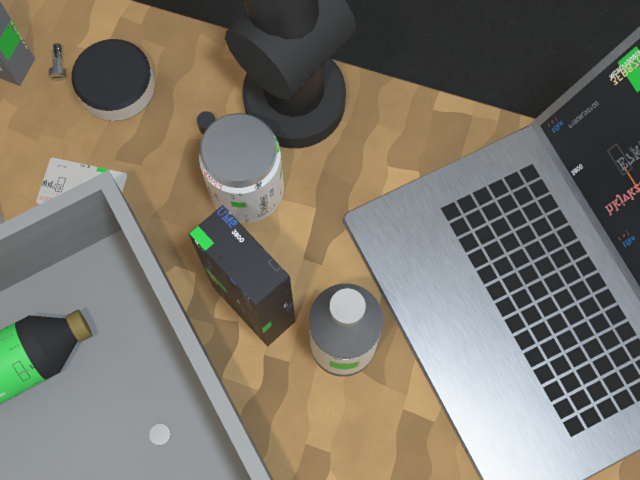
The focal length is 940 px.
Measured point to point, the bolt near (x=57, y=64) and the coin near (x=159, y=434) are 41.8 centimetres apart.
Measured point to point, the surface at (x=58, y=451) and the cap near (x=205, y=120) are 37.0 centimetres apart.
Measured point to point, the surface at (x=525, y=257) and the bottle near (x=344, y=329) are 25.6 centimetres apart.
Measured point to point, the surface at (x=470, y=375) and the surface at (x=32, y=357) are 42.3 centimetres apart.
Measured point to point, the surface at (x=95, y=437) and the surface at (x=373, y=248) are 33.5 centimetres apart.
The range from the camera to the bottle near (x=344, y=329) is 80.2 centimetres.
